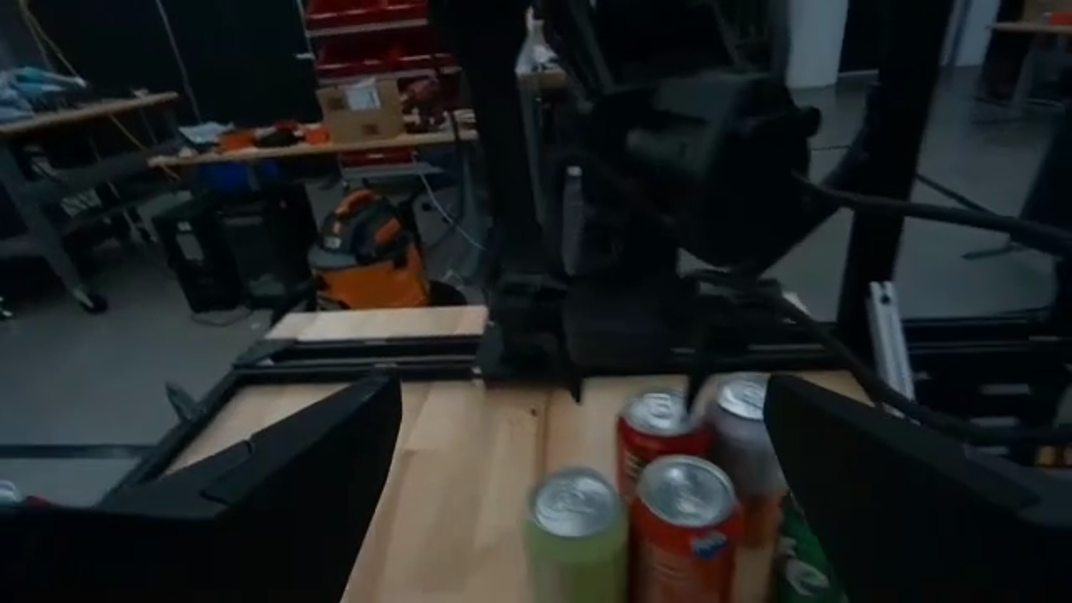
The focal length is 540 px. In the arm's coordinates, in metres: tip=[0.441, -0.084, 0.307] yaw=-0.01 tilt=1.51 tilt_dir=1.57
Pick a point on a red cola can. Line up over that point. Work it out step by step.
Red cola can: pixel (660, 432)
Where the gripper would land: below the picture
Gap right in the picture: about 0.057 m
Gap up in the picture: about 0.205 m
Picture right, in the arm's axes = (cos(yaw), sin(yaw)) = (cos(-0.01), sin(-0.01)) = (1.000, -0.010)
Picture up, in the arm's axes = (-sin(yaw), cos(yaw)) = (0.010, 1.000)
Move = gap right * picture right + gap up * picture up = 0.057 * (1.000, -0.010) + 0.205 * (0.010, 1.000) = (0.059, 0.204) m
Goal = tip + move = (0.441, -0.084) + (0.059, 0.204) = (0.500, 0.120) m
Length of the move = sqrt(0.059^2 + 0.204^2) = 0.212 m
Lined up before moving (within 0.02 m)? 0.212 >= 0.02, so no
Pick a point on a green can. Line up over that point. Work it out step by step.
Green can: pixel (801, 572)
Where the gripper would land: below the picture
Gap right in the picture: about 0.120 m
Gap up in the picture: about 0.125 m
Picture right, in the arm's axes = (cos(yaw), sin(yaw)) = (cos(-0.01), sin(-0.01)) = (1.000, -0.010)
Picture up, in the arm's axes = (-sin(yaw), cos(yaw)) = (0.010, 1.000)
Move = gap right * picture right + gap up * picture up = 0.120 * (1.000, -0.010) + 0.125 * (0.010, 1.000) = (0.121, 0.124) m
Goal = tip + move = (0.441, -0.084) + (0.121, 0.124) = (0.562, 0.040) m
Length of the move = sqrt(0.121^2 + 0.124^2) = 0.173 m
Lined up before moving (within 0.02 m)? 0.173 >= 0.02, so no
